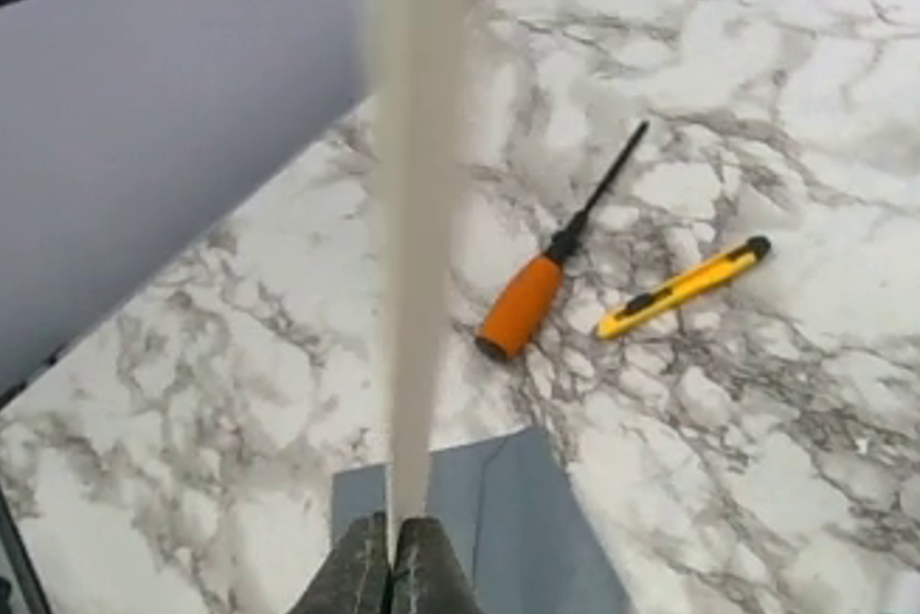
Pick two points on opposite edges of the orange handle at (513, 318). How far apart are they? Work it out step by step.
Real size ≈ 6.7 cm
Endpoints: (489, 355), (553, 259)
Size in the image = √((553 - 489)² + (355 - 259)²) = 115 px
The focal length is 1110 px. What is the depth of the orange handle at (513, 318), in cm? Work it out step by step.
Distance = focal length × real size / size in the image = 1110 × 6.7 / 115 = 64.7 cm
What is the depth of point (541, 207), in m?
0.690
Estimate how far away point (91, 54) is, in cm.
74.3
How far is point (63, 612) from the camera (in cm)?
68.3
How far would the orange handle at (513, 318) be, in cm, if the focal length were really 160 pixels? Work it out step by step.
Distance = focal length × real size / size in the image = 160 × 6.7 / 115 = 9.3 cm
